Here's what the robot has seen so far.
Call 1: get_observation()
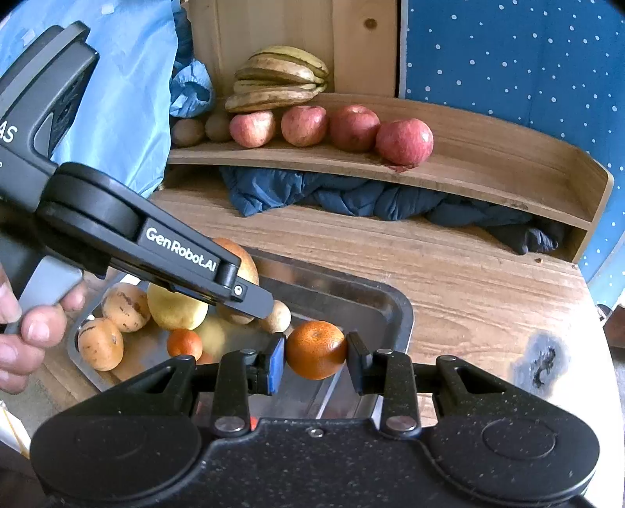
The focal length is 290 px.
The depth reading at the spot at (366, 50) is 32.0 cm.
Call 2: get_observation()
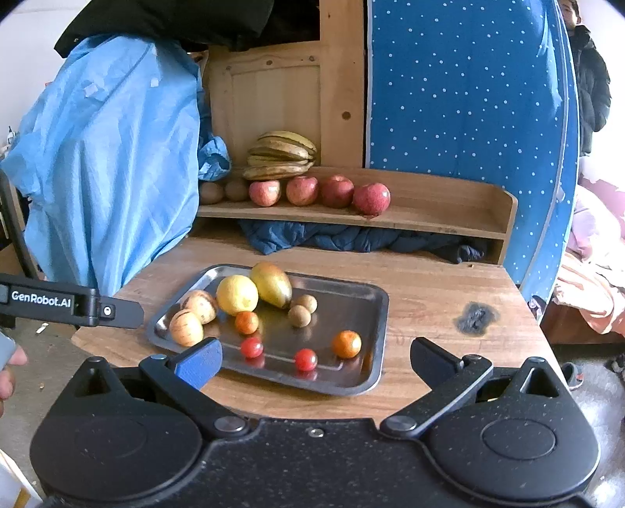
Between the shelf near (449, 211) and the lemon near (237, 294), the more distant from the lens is the shelf.
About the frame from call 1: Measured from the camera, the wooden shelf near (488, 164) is 34.3 cm away.
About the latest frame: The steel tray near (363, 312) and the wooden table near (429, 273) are 16.7 cm apart.
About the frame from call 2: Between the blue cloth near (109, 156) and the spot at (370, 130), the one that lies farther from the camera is the spot at (370, 130).
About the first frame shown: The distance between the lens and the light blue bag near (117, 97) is 32.3 cm.
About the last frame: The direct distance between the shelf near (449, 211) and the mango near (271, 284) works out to 39.8 cm.
